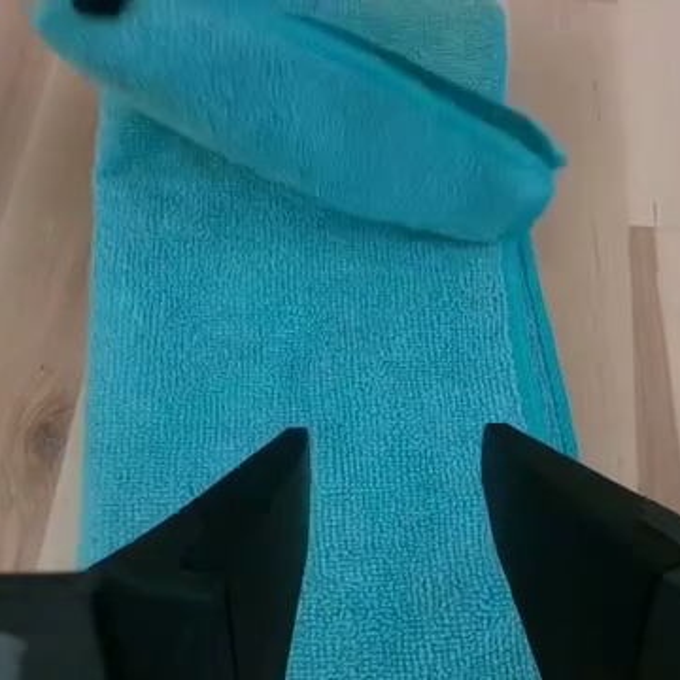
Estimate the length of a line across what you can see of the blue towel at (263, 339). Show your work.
Physical size ≈ 15.0 cm
Endpoints: (91, 348), (548, 326)
Size in the image = √((548 - 91)² + (348 - 326)²) = 458 px
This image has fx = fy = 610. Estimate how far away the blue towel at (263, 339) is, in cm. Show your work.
Distance = focal length · physical size / size in the image = 610 · 15.0 / 458 = 20.0 cm
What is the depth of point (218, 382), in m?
0.197
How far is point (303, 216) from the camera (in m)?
0.212
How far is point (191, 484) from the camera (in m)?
0.187
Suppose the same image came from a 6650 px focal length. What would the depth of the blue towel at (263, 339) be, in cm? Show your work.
Distance = focal length · physical size / size in the image = 6650 · 15.0 / 458 = 217.8 cm
